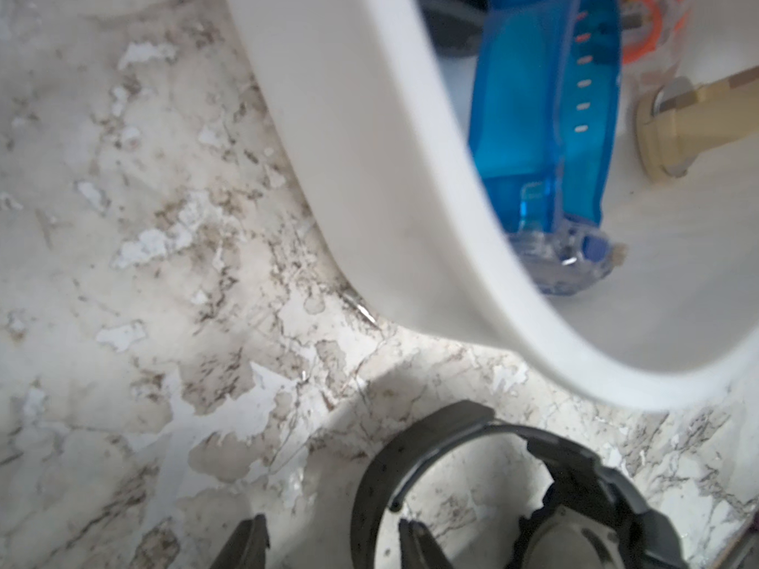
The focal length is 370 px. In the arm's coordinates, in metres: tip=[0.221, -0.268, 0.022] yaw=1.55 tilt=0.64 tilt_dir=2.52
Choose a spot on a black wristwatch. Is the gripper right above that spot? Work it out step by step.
Black wristwatch: at (569, 563)
Going straight down, the gripper lands at: (316, 521)
Offset right in the image ≈ 0.069 m
Offset up in the image ≈ -0.014 m
Image right, in the arm's axes = (cos(yaw), sin(yaw)) = (cos(1.55), sin(1.55)) = (0.021, 1.000)
Image up, in the arm's axes = (-sin(yaw), cos(yaw)) = (-1.000, 0.021)
Move = offset right × image right + offset up × image up = 0.069 × (0.021, 1.000) + (-0.014) × (-1.000, 0.021) = (0.015, 0.069) m
Goal = tip + move = (0.221, -0.268) + (0.015, 0.069) = (0.236, -0.199) m
Distance to move = √(0.015² + 0.069²) = 0.071 m
Lined up (within 0.02 m)? 0.071 ≥ 0.02, so no
